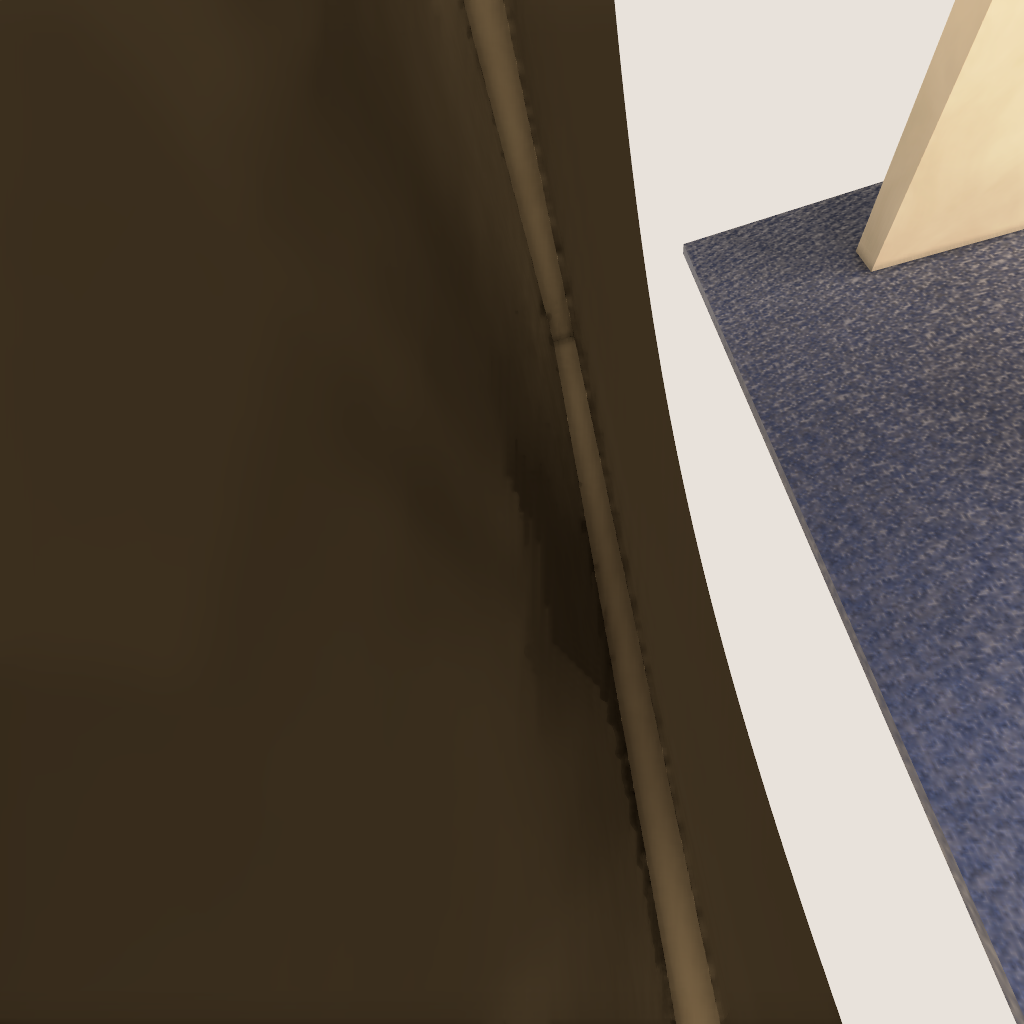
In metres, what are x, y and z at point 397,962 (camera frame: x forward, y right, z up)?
(0.149, -0.038, -0.148)

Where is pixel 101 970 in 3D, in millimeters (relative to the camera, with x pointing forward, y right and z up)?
(76, -69, -77)

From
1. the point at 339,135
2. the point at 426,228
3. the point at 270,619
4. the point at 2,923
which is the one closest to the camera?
the point at 2,923

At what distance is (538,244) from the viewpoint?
174.7 cm

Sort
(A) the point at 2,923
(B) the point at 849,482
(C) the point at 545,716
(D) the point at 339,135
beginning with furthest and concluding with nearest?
(B) the point at 849,482 → (C) the point at 545,716 → (D) the point at 339,135 → (A) the point at 2,923

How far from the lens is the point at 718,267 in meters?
2.077

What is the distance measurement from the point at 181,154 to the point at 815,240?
2.581 m

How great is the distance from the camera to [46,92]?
0.317 feet

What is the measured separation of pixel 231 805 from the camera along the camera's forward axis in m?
0.104

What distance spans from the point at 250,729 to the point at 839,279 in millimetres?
2462

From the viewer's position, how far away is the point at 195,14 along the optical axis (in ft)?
0.487

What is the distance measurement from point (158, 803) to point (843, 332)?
7.431ft

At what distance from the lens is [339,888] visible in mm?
131

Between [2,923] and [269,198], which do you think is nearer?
[2,923]

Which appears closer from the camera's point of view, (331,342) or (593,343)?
(593,343)

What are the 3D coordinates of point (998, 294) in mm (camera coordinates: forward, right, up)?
(1641, 1758, 786)

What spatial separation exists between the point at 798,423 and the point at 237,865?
192.7cm

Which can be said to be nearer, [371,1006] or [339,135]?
[371,1006]

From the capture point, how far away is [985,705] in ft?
3.809

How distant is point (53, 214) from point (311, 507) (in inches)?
3.51

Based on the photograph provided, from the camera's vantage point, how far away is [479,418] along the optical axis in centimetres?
41.3

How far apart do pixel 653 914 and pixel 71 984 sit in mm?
1402

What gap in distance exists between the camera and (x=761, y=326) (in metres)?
1.868
